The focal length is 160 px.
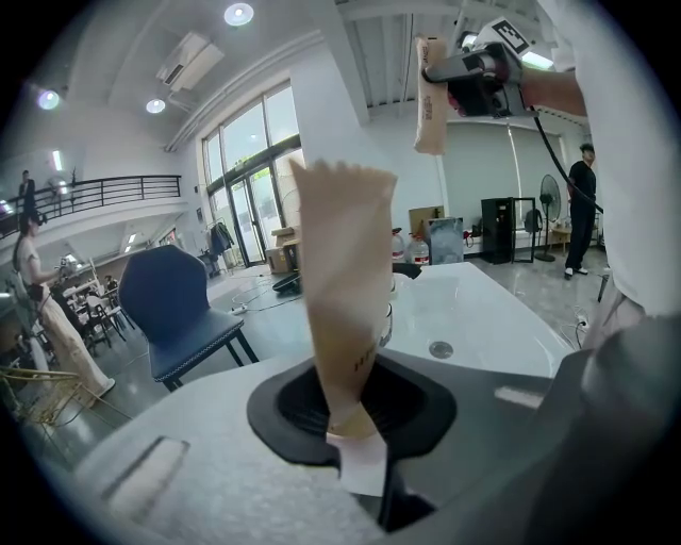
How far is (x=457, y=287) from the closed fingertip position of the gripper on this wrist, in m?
0.425

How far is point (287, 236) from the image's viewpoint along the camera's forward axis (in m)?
3.094

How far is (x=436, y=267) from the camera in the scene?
552 millimetres

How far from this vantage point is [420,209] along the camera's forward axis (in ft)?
8.262

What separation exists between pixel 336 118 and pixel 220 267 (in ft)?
16.480

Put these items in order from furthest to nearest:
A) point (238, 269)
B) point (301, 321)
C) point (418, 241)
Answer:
1. point (238, 269)
2. point (418, 241)
3. point (301, 321)

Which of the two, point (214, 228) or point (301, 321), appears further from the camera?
point (214, 228)

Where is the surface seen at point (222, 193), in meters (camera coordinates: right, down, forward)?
(-3.386, -2.117, 3.677)

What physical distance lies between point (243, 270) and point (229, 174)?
8.733ft

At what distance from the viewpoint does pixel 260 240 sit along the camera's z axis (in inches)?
148.88

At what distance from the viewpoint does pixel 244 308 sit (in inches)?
63.19

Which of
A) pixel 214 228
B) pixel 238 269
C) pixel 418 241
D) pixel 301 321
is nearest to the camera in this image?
pixel 301 321

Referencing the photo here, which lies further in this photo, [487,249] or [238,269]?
[238,269]

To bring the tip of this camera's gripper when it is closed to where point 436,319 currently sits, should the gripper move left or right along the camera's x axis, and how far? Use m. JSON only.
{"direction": "right", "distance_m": 0.196}

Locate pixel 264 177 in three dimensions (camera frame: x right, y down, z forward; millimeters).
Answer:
(-1832, -2131, 3254)

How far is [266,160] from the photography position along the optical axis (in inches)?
120.89

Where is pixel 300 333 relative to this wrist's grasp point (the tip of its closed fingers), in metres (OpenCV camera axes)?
(-0.327, 0.451, 1.039)

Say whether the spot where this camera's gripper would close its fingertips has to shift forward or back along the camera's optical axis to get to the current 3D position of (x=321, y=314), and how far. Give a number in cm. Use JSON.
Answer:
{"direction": "back", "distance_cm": 4.7}

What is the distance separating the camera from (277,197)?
3291mm

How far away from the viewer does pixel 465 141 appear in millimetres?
1980

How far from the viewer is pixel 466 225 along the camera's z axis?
2467 millimetres

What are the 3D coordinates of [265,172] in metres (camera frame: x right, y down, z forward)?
(-1.794, -2.216, 3.209)

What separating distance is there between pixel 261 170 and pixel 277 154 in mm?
580

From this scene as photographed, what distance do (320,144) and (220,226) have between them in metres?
3.263

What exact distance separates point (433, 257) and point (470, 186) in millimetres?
1574

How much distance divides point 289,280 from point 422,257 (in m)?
1.863

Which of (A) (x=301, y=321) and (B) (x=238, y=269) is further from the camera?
(B) (x=238, y=269)
